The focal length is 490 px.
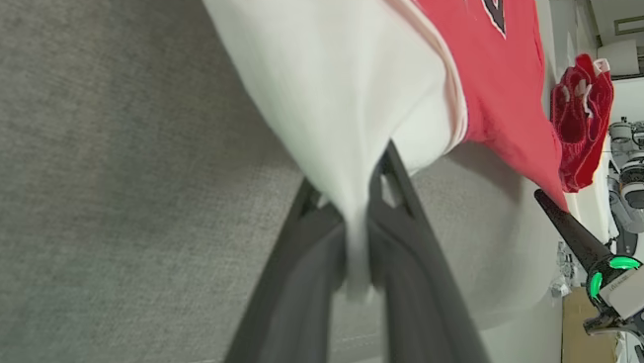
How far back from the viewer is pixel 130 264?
0.433 ft

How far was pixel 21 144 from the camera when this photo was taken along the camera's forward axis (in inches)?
4.18

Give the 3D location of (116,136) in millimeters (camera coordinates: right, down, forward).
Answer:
(-51, -11, 122)

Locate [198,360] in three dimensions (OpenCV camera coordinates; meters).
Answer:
(-0.037, 0.054, 0.156)

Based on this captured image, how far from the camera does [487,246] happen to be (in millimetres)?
381

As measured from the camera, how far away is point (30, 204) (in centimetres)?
11.0

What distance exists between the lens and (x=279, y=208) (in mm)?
173

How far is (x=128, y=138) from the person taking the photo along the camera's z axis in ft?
0.41

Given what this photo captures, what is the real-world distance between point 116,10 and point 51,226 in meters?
0.05

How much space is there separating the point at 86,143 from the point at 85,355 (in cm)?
5.3

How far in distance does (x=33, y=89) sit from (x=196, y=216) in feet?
0.19

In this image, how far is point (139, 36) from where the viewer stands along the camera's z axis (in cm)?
12.2

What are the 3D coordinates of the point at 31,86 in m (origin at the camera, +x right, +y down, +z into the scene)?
(-0.063, -0.021, 0.105)

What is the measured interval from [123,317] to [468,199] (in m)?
0.27

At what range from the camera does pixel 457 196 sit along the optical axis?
0.33 meters

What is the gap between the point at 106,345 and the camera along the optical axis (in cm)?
13.0

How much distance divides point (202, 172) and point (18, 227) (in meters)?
0.05
